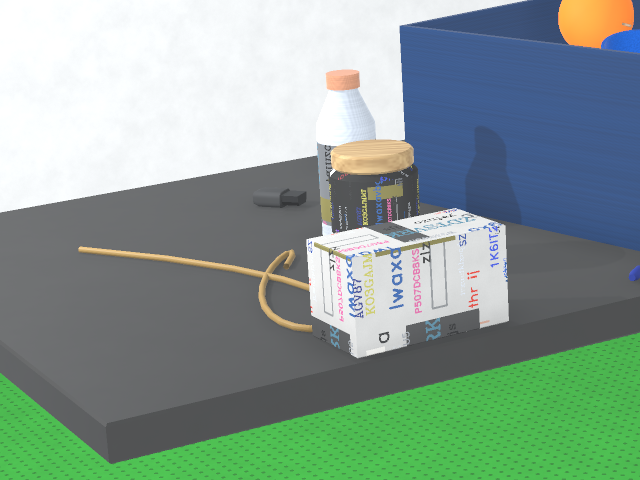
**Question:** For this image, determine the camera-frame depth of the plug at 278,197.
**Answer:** roughly 1.81 m

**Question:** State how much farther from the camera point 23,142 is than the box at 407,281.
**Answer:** roughly 2.76 m

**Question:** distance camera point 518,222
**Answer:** roughly 1.70 m

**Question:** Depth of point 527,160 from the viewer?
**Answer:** roughly 1.68 m

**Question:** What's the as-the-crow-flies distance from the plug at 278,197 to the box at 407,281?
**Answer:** roughly 0.45 m

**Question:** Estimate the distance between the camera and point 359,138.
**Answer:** roughly 1.65 m

